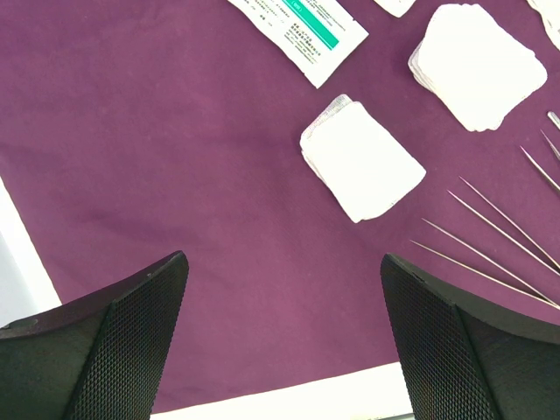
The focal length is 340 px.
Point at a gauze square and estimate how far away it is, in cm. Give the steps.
Location: (361, 157)
Edge pixels: (315, 119), (396, 203)
Span in pixels = √((396 - 315)² + (203 - 119)²) = 117 px
Real span ≈ 7.5 cm
Distance = focal length · real span / span in pixels = 340 · 7.5 / 117 = 21.8 cm
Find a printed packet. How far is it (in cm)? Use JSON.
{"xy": [302, 26], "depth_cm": 22.1}
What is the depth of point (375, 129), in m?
0.210
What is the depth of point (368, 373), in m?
0.273
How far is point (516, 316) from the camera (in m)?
0.081
